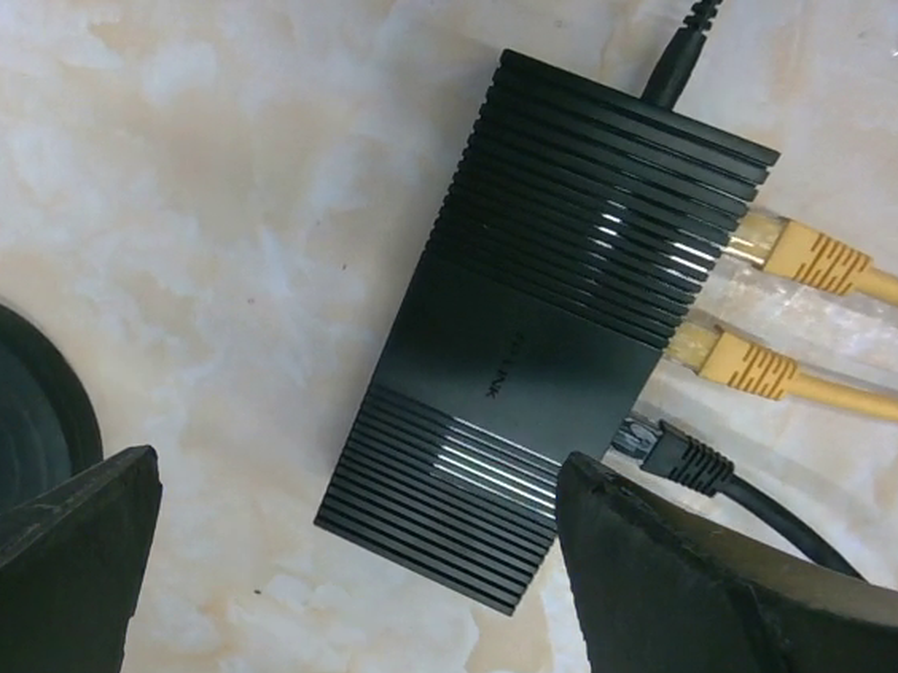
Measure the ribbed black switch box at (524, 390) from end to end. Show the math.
True span ≈ 13.7 cm
Endpoints: (445, 585), (641, 102)
Span in the image = √((641 - 445)² + (585 - 102)²) = 521 px
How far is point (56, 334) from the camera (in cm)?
24.3
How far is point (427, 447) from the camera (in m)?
0.191
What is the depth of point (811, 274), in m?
0.163
